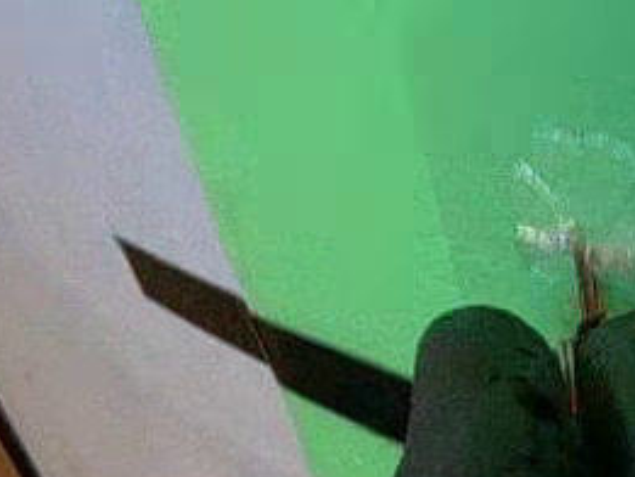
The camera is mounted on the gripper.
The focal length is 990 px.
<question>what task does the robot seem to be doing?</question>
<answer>Possibly handling something clear and shiny; hard to tell.</answer>
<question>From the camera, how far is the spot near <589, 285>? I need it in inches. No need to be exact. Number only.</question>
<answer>4</answer>
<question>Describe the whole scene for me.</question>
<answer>Two dark, rounded gripper fingers come in at the lower right over a bright green surface, with some clear, shiny material near them. A flat dark strip runs from beside the left finger across the green and onto a pale greyish-lilac area on the left. The image is blurry, and a dark edge with a bit of brown shows in the bottom left corner.</answer>
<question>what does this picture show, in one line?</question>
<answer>A blurry close-up of dark gripper fingers over a green surface, with a dark strip reaching onto a pale area and something clear and shiny at the right.</answer>
